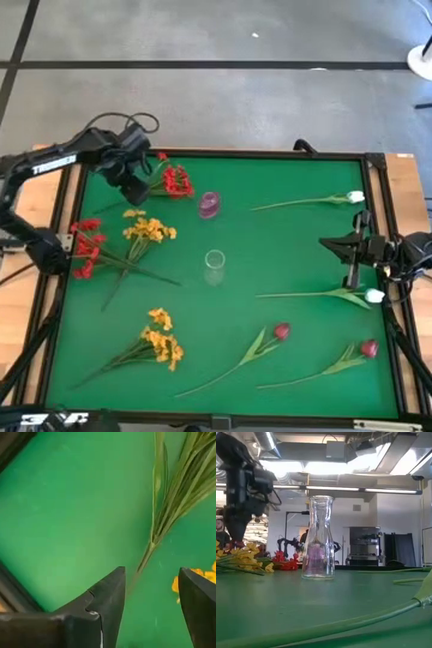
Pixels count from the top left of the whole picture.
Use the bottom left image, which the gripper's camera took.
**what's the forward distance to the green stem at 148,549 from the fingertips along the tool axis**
~78 millimetres

